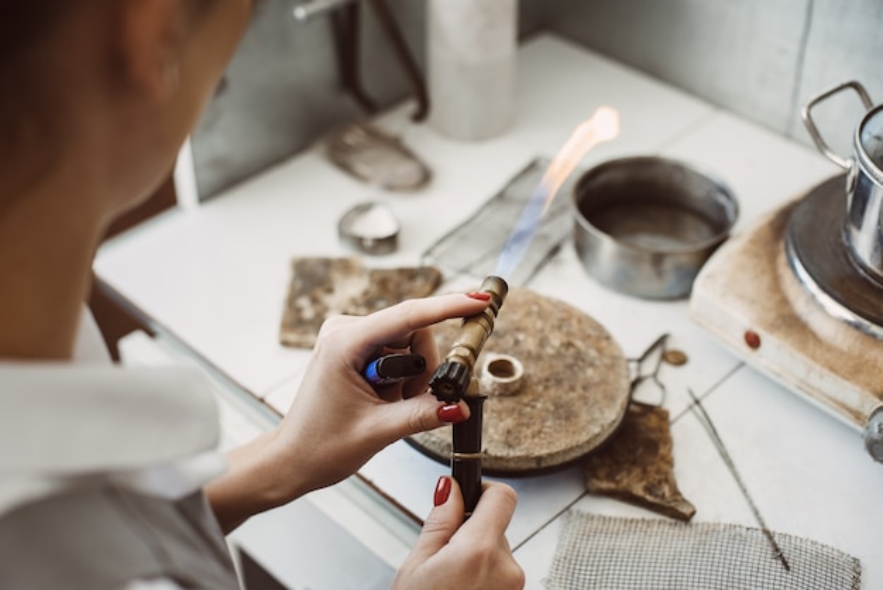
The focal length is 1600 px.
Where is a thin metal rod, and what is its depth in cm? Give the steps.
Location: (737, 476)
Edges: (687, 388), (789, 570)
Span in pixels = √((789 − 687)² + (570 − 388)²) = 209 px
Physical span ≈ 15.6 cm
Depth = focal length × physical span / span in pixels = 1600 × 15.6 / 209 = 119.4 cm
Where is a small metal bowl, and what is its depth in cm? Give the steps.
Location: (649, 225)
Edges: (574, 229), (737, 216)
Span in pixels = √((737 − 574)² + (229 − 216)²) = 164 px
Physical span ≈ 13.6 cm
Depth = focal length × physical span / span in pixels = 1600 × 13.6 / 164 = 132.7 cm
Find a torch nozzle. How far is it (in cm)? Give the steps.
Location: (469, 346)
Edges: (440, 400), (501, 278)
Span in pixels = √((501 − 440)² + (400 − 278)²) = 136 px
Physical span ≈ 8.1 cm
Depth = focal length × physical span / span in pixels = 1600 × 8.1 / 136 = 95.3 cm
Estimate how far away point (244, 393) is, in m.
1.233
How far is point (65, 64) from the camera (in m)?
0.826
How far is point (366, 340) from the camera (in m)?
1.061
